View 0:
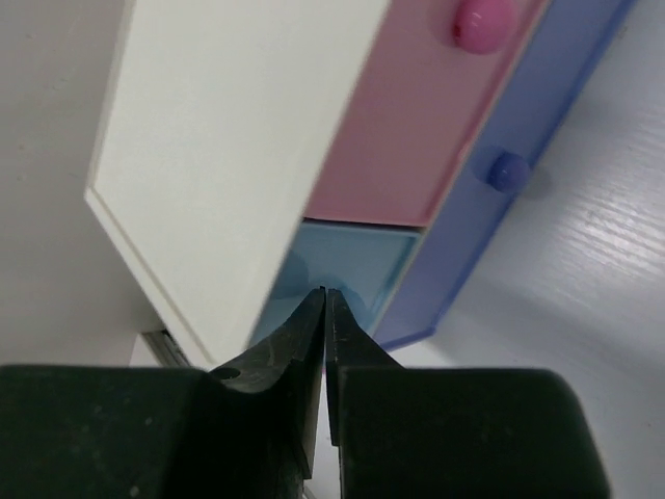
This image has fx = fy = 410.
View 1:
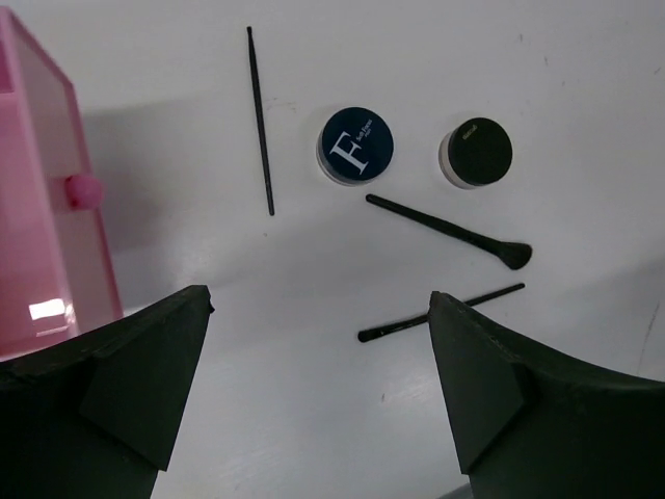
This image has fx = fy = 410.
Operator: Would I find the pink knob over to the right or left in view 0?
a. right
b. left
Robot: a
